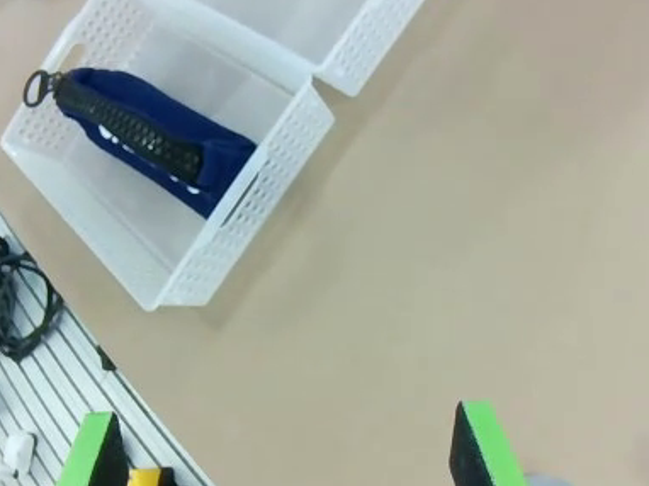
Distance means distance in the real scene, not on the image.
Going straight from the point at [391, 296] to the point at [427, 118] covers 5 in.
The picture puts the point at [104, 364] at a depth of 28 in.
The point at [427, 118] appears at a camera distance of 18 in.
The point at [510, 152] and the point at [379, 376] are 7 in apart.
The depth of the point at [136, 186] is 23 in.
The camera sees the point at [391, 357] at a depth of 17 in.
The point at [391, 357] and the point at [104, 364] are 17 in apart.
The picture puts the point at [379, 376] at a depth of 17 in.
